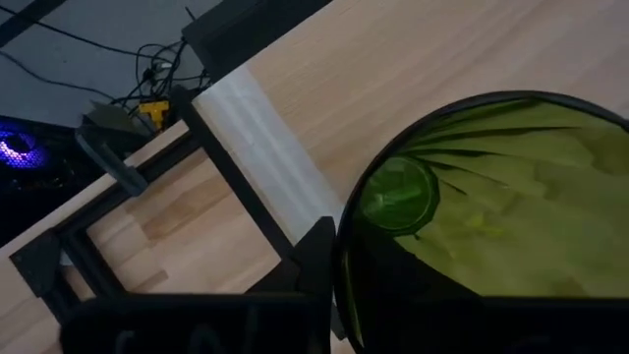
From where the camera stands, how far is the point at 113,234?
389 mm

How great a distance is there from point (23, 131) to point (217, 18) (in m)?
0.529

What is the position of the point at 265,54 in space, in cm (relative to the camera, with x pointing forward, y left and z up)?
(22.8, 3.6, 9.1)

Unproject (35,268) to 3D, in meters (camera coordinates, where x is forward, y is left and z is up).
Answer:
(0.368, 0.328, -0.103)

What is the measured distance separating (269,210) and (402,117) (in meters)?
0.116

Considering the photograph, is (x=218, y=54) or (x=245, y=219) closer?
(x=245, y=219)

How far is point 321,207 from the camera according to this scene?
23.0cm

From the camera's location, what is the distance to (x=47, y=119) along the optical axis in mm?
1151

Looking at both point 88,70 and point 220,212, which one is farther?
point 88,70

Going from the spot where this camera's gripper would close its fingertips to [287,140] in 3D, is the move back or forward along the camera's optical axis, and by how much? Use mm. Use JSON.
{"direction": "forward", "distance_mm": 120}

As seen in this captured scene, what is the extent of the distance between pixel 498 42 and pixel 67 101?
4.589 feet

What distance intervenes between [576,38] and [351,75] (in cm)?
16.0

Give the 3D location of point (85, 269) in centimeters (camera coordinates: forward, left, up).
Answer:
(37.2, 27.3, -10.5)

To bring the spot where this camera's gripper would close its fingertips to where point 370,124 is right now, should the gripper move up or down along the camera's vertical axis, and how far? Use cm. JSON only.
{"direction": "up", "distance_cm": 5.9}

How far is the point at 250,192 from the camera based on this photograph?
0.731 feet

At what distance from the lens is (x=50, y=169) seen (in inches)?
29.03

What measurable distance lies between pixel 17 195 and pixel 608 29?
0.928 metres

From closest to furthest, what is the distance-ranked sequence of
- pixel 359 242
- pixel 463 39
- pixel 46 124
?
pixel 359 242
pixel 463 39
pixel 46 124

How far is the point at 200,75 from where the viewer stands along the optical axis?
3.588ft

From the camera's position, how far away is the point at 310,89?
0.748ft

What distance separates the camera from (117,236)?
389mm

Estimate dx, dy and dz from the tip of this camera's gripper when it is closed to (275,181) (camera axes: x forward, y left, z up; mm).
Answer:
(120, 40, 19)

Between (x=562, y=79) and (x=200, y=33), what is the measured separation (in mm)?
678

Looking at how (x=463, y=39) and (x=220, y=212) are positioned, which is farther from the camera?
(x=220, y=212)

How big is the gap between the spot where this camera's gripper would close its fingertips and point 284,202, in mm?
125

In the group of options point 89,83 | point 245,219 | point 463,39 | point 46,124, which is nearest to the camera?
point 463,39

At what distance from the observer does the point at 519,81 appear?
0.734 feet
